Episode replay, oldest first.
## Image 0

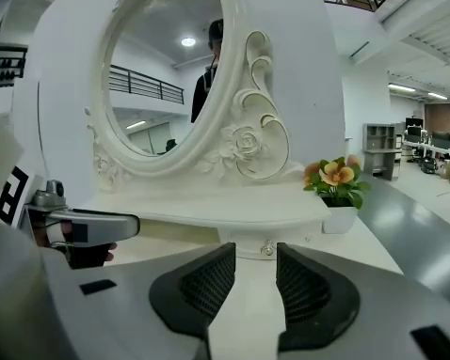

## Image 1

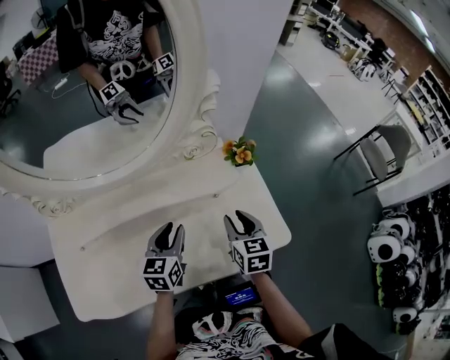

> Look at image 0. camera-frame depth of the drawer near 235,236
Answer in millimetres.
Estimated at 223 mm.
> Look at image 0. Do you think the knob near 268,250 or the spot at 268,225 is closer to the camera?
Should be the spot at 268,225.
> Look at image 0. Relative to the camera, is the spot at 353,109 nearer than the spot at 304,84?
No.
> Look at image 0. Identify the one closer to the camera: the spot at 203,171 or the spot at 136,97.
Going with the spot at 203,171.
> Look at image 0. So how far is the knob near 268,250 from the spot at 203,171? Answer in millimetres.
Estimated: 219 mm.
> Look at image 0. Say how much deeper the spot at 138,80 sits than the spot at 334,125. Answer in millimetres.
That's about 2795 mm.
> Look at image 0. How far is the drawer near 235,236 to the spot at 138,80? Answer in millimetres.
Around 4473 mm, point to point.
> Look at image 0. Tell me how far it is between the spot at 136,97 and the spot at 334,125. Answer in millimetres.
Around 4464 mm.
